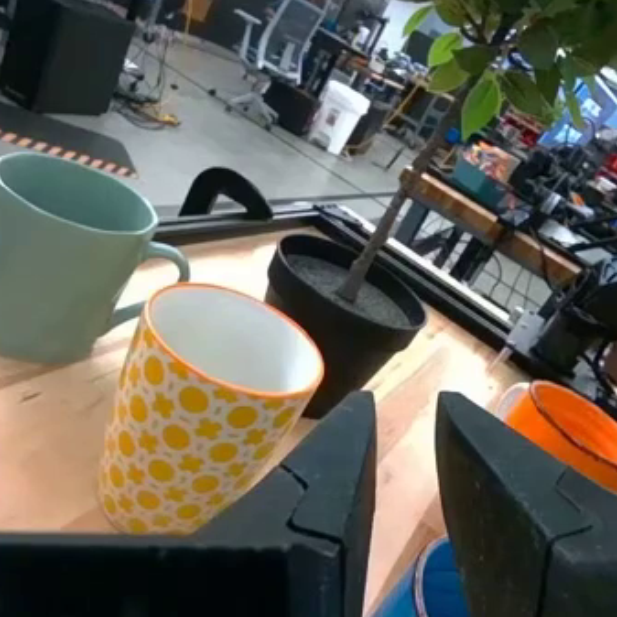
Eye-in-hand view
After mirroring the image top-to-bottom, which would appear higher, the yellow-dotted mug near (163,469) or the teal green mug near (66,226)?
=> the yellow-dotted mug
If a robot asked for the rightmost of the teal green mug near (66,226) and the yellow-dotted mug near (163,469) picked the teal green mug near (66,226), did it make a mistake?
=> yes
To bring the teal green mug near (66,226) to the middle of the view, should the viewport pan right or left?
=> left
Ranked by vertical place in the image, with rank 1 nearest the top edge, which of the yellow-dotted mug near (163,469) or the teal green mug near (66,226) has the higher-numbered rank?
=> the yellow-dotted mug
